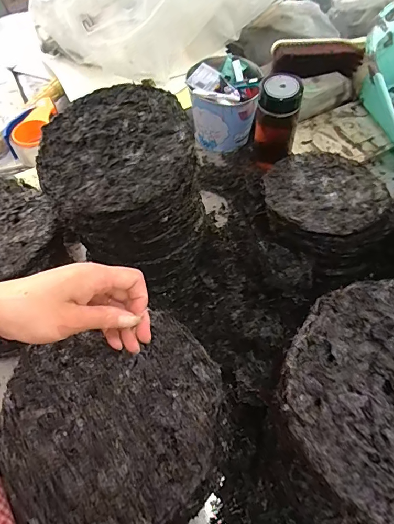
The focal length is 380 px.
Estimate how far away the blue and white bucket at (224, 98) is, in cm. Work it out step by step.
Edge pixels: (225, 55), (225, 153)
Actual span ≈ 20.9 cm
Span in the image = 153 − 55 = 98 px
Distance from the camera = focal length × actual span / span in the image = 380 × 20.9 / 98 = 81.0 cm
